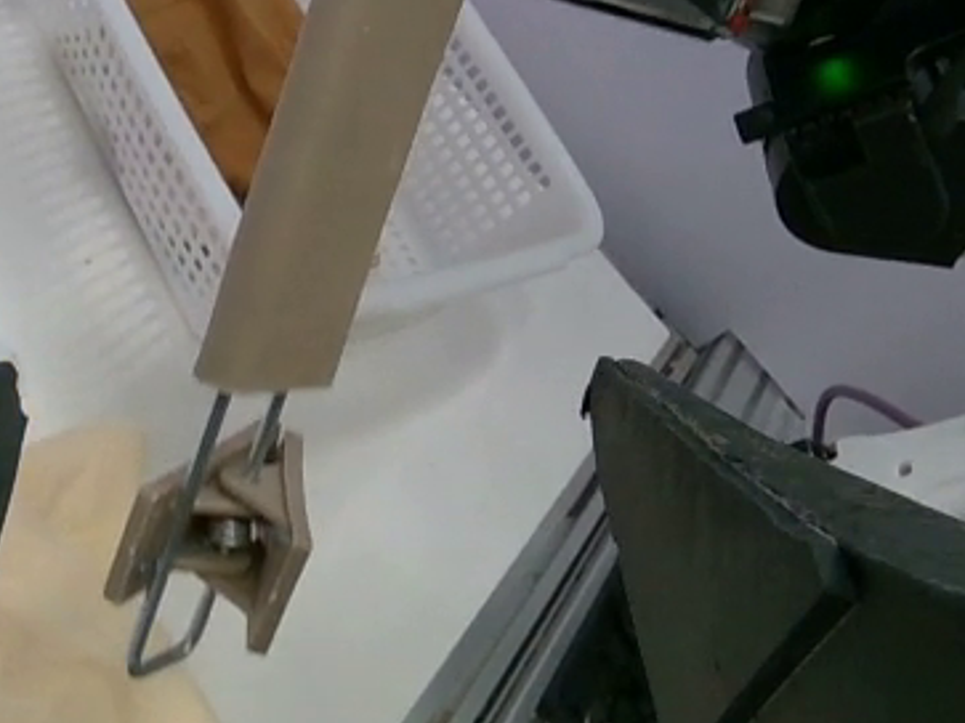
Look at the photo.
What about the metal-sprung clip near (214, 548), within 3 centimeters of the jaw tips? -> No.
